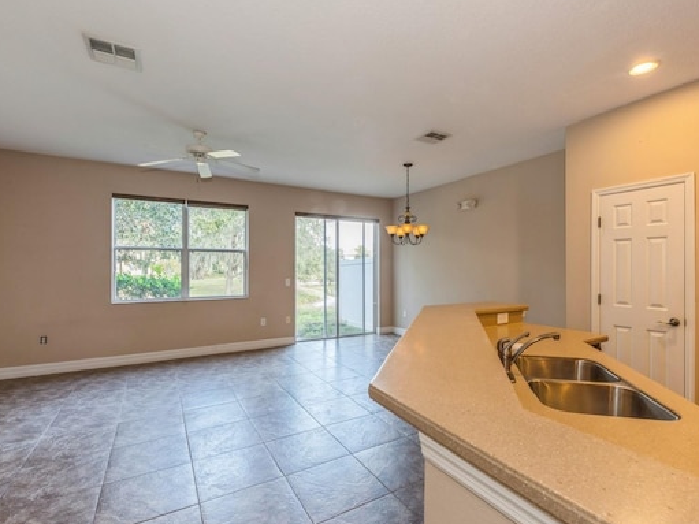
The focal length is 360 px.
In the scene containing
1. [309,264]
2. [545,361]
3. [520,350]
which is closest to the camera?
[520,350]

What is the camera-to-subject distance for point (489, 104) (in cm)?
298

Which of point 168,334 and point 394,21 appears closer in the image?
point 394,21

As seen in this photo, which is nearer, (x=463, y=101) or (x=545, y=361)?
(x=545, y=361)

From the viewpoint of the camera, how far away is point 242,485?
225 cm

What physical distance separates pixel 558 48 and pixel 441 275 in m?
4.15

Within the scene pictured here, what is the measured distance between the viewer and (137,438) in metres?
2.89

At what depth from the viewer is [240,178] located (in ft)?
18.3

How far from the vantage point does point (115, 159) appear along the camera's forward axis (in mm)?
4741

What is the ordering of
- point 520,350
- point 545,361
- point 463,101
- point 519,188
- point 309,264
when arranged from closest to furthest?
point 520,350, point 545,361, point 463,101, point 519,188, point 309,264

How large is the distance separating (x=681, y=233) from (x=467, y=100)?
1.90 metres

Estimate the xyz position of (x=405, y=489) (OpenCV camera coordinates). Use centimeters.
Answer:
(35, 138, 216)

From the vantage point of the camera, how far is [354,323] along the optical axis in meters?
6.99

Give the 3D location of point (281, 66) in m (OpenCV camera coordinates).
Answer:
(-0.46, -1.33, 2.49)

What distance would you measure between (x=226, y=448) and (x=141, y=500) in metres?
0.65

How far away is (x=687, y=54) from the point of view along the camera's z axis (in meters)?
2.20

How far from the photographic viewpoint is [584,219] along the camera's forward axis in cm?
318

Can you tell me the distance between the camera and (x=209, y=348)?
5499 mm

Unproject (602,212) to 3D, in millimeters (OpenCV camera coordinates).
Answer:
(2210, -428, 3048)

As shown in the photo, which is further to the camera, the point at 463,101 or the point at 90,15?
the point at 463,101

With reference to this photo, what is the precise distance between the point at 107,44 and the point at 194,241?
341cm

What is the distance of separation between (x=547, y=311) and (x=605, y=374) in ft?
9.38

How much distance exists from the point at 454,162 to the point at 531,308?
6.95 feet
